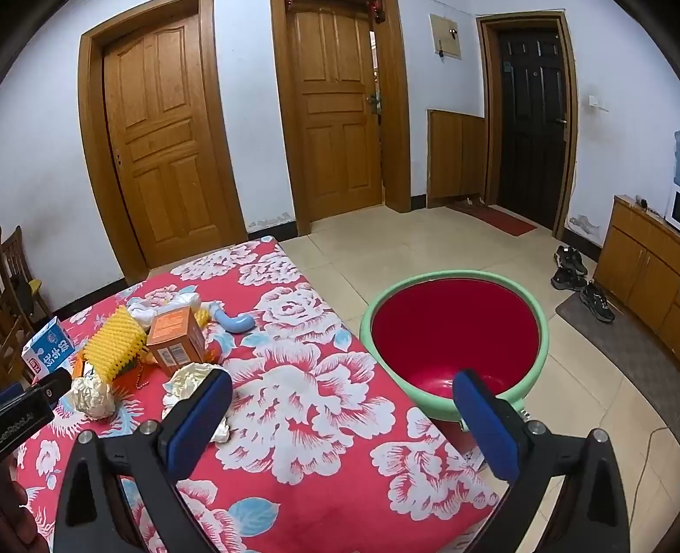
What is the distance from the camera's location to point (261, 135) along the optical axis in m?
1.47

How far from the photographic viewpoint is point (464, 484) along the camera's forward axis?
0.13 m

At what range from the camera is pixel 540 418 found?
579 mm

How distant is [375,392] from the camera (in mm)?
208

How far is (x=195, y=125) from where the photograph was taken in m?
1.40

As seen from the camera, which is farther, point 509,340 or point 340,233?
point 340,233

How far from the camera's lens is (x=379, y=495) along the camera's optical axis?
0.435ft

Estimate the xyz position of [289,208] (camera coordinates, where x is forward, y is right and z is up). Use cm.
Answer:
(178.4, -34.4, 47.4)

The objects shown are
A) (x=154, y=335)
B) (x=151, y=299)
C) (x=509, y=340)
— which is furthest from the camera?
(x=151, y=299)

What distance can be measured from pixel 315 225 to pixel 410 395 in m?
1.91

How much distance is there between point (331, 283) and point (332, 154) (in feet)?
3.78

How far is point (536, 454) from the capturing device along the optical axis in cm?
4.6

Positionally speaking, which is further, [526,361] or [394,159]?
[394,159]

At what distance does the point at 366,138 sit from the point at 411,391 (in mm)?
2198

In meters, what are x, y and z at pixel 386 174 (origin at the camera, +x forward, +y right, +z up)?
(2.202, 0.401, 0.901)

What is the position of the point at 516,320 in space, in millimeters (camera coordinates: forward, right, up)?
(326, 258, -59)

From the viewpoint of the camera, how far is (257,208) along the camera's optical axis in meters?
1.69

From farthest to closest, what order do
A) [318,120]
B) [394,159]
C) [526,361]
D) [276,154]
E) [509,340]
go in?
[394,159] > [318,120] > [276,154] > [509,340] > [526,361]

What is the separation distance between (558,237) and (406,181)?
4.541 ft

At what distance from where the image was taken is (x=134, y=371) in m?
0.24

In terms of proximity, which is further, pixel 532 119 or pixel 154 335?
pixel 532 119

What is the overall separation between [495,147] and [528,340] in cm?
251.9

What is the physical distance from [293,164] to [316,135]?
14.98 inches
